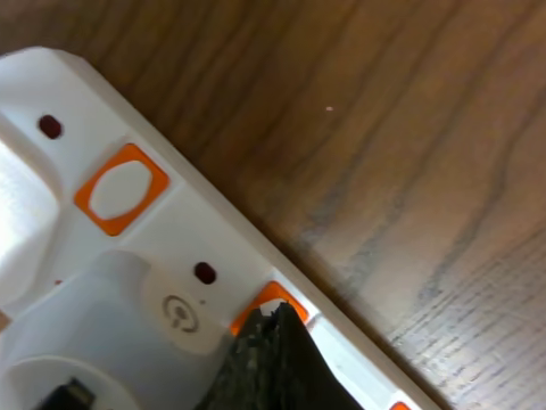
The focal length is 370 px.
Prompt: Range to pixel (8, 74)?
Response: 3.6 in

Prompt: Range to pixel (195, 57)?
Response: 4.4 in

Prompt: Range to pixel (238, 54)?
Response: 4.3 in

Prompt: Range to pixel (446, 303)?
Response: 5.0 in

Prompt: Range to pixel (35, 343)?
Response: 2.8 in

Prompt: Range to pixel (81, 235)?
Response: 3.8 in

